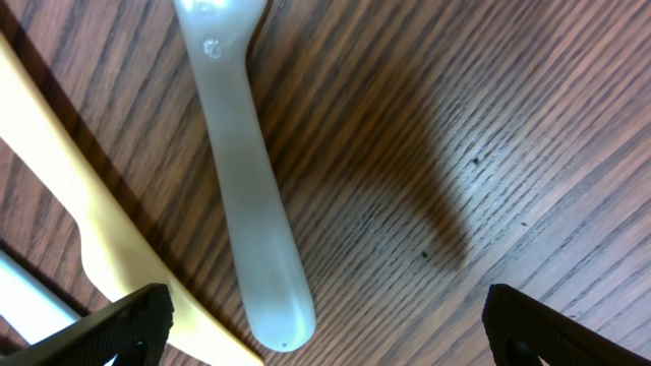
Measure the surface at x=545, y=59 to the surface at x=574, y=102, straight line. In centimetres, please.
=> around 1.5 cm
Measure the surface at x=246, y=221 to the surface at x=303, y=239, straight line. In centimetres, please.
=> around 1.8 cm
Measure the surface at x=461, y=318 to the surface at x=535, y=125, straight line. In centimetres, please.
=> around 7.0 cm
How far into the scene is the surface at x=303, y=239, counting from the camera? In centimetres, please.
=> around 10.2 cm
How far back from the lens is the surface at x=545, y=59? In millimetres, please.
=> around 81 mm
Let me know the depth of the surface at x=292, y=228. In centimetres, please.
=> around 10.0 cm
